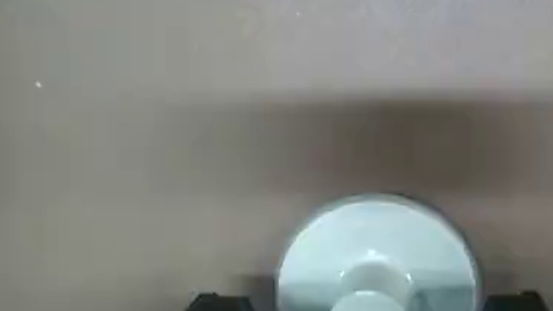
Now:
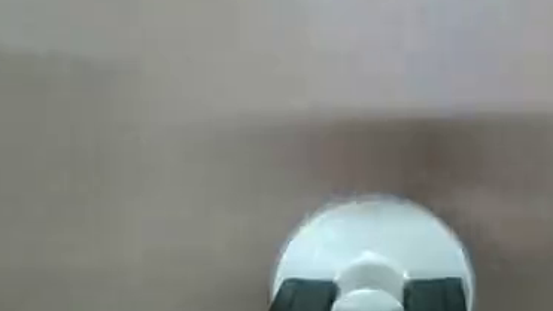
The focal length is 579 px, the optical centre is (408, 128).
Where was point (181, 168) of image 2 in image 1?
[82, 101]
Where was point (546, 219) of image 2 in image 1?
out of view
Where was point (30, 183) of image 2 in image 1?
out of view
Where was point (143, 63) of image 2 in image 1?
out of view
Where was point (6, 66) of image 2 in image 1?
out of view
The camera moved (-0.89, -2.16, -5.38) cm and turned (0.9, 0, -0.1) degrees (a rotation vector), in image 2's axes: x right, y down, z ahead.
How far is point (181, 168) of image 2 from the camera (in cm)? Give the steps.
Match in image 1: (82, 101)
Lens distortion: small
Without the rotation = (82, 101) rotated by (-0.9, 0, 0.1) degrees = (82, 110)
Shift in x = 82 - 181 = -99 px
Pixels from centre = 82 - 408 = -326 px
Depth = (focal length × move right - pixels from centre × move ahead) / shift = (579 × (-0.89) - (-326) × (-5.38)) / (-99) = (-515.31 - 1753.88) / (-99) = -2269.19 / (-99) = 22.9 cm
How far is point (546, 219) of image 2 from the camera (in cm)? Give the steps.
Match in image 1: out of view, so can't triangulate
Depth by eye ≈ 22.6 cm
